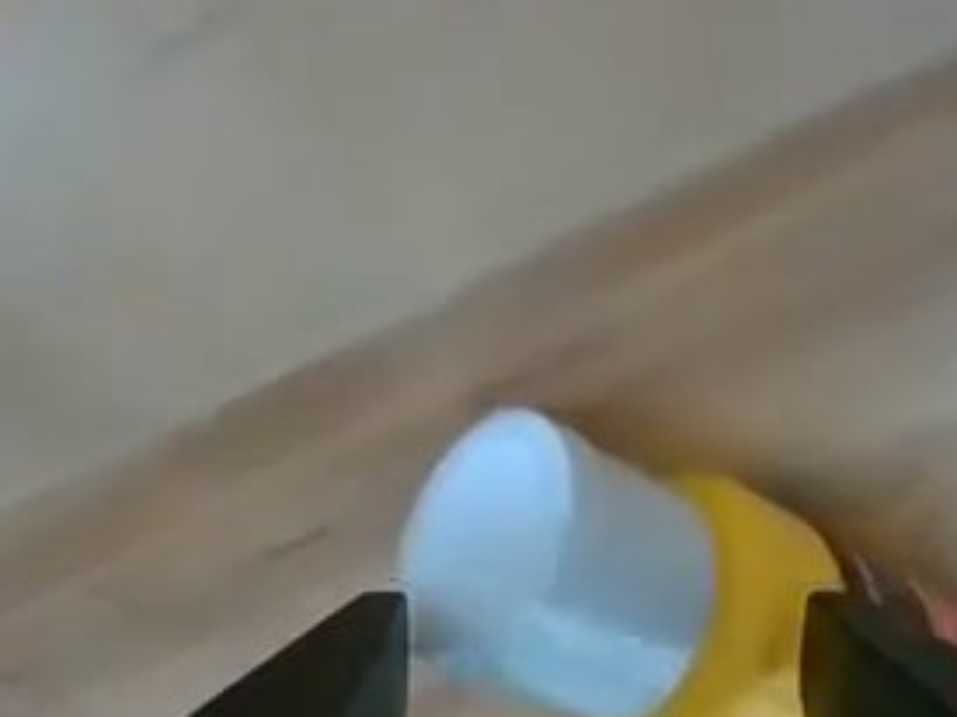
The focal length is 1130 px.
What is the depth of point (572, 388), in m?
0.118
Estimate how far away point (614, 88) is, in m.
0.091
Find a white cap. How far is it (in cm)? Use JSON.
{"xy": [558, 569], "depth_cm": 10.5}
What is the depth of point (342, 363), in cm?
11.2
